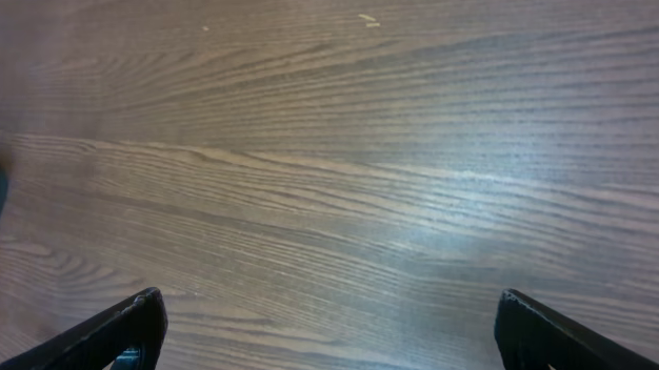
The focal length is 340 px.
| lens-to-spot at (118, 161) distance (inches) | 17.7 |
| depth of the spot at (139, 90) (inches) | 17.8 |
| the spot at (118, 352) camera distance (inches) | 3.0 |
| the spot at (82, 287) z-depth (inches) | 17.5 |
| the spot at (159, 254) distance to camera (inches) | 15.8 |
| nearest pick (the spot at (238, 130), the spot at (163, 40)) | spot at (238, 130) |
| Distance (the spot at (159, 254), the spot at (163, 40)) (inches) | 11.0 |
